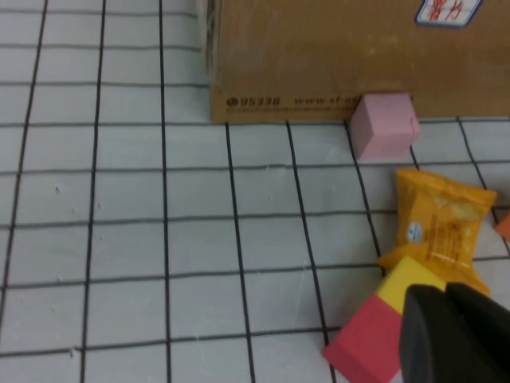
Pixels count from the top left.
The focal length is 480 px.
On a centred gripper, which side is a bumper pad against the small orange packet at column 443, row 211 least needed, right or left?
Left.
If the pink block at column 385, row 125 were pushed directly away from the centre of the photo, which way would it move in the image, right or left?
Right.
Where should a text box go to avoid covering the small orange packet at column 443, row 211, right or left?
Left.
